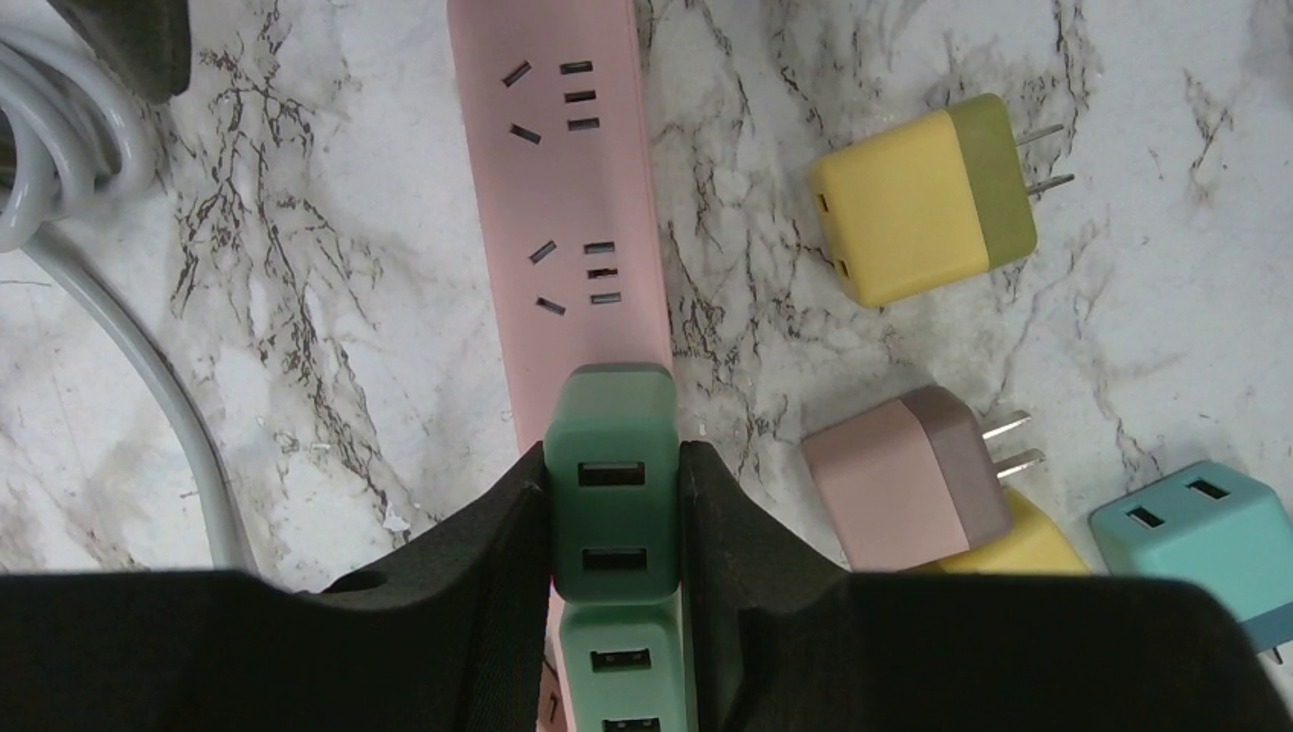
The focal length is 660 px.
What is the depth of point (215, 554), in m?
0.214
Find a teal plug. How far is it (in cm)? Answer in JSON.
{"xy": [1196, 529], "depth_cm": 17.7}
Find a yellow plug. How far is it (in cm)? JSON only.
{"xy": [1034, 549], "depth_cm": 18.0}
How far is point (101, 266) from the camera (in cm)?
20.1
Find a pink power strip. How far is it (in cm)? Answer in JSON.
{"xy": [545, 54], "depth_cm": 15.4}
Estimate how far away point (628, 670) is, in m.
0.137
